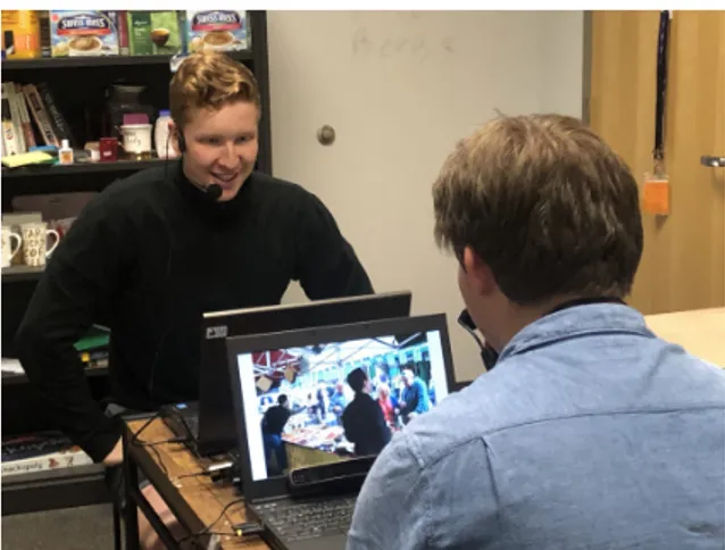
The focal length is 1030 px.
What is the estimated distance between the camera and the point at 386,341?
1.60 m

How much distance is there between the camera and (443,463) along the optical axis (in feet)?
2.82

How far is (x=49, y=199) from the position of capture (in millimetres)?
3377

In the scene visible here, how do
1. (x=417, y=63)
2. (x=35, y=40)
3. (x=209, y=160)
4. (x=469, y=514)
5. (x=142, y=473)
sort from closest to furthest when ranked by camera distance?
1. (x=469, y=514)
2. (x=142, y=473)
3. (x=209, y=160)
4. (x=35, y=40)
5. (x=417, y=63)

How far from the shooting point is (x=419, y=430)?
2.90 ft

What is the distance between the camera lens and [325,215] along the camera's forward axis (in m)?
2.36

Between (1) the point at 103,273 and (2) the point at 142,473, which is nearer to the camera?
(2) the point at 142,473

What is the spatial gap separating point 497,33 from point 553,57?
23 cm

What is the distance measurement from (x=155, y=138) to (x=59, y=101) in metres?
0.38

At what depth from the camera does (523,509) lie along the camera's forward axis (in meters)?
0.84

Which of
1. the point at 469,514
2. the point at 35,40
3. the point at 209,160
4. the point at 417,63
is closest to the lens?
the point at 469,514

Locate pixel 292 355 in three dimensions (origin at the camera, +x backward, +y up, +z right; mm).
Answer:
(-1551, -121, -106)

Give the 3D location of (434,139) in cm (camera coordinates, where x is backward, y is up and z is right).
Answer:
(-383, 51, 27)

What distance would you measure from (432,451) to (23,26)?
2694mm

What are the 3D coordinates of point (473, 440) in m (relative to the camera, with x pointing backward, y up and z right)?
(-0.86, -0.14, 0.09)

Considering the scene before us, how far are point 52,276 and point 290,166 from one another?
5.31 feet

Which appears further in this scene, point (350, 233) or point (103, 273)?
point (350, 233)

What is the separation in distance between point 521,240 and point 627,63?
107 inches

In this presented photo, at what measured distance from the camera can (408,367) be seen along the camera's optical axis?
1.62m

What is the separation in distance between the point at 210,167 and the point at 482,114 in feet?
6.24

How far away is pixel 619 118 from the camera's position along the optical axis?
3.52 meters

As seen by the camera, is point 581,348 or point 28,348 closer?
point 581,348

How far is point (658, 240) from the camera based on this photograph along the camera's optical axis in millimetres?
3357
